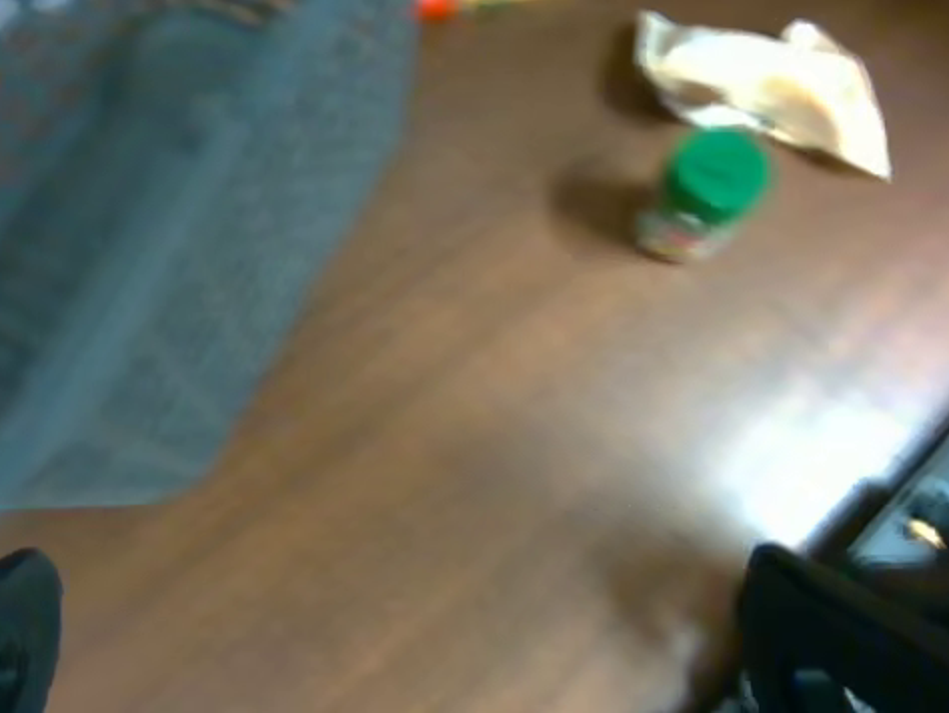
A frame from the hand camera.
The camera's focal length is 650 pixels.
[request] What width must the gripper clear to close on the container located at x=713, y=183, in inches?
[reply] around 2.3 inches
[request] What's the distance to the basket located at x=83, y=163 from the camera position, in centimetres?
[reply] around 47.8 centimetres
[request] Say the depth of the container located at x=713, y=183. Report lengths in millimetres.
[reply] around 429 millimetres
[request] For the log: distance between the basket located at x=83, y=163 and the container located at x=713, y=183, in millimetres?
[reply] around 448 millimetres
